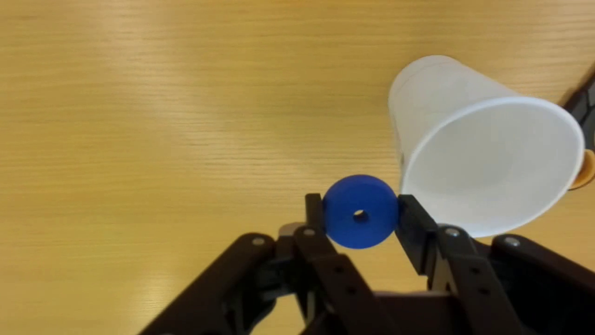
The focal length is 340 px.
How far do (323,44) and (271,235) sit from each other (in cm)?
19.9

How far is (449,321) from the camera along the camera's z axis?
86 mm

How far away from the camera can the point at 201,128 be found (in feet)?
0.93

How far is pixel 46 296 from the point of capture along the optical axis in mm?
425

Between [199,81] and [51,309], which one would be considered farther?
[51,309]

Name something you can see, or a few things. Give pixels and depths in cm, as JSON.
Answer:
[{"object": "white cup", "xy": [485, 151], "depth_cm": 21.0}, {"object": "blue disc", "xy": [361, 200], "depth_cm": 16.0}]

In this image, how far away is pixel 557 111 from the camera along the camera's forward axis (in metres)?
0.15

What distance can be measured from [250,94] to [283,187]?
0.311 ft

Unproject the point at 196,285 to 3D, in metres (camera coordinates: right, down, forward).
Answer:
(-0.029, 0.033, 0.096)

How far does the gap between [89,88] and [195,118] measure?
0.08m

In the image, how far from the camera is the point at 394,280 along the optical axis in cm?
39.7

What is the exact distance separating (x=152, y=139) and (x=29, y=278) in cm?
27.4

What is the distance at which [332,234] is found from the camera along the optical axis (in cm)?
16.6

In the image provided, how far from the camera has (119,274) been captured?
39.7 cm

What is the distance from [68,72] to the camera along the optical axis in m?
0.26

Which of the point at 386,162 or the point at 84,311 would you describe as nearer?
the point at 386,162

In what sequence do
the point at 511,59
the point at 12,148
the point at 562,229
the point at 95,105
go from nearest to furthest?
the point at 511,59, the point at 95,105, the point at 12,148, the point at 562,229

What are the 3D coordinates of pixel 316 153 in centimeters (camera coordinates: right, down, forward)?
(1.6, -1.4, 29.6)
